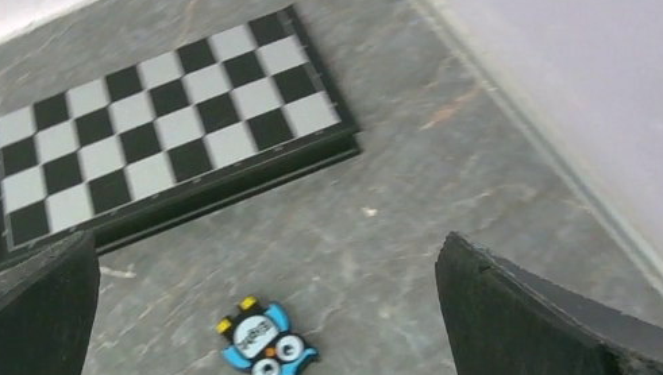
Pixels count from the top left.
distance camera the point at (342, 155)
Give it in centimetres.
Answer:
50.4 cm
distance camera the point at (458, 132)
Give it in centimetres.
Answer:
51.2 cm
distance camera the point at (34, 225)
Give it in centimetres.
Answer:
45.3 cm
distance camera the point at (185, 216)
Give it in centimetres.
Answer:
48.2 cm
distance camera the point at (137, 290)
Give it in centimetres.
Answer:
46.2 cm
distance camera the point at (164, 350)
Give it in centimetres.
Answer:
43.8 cm
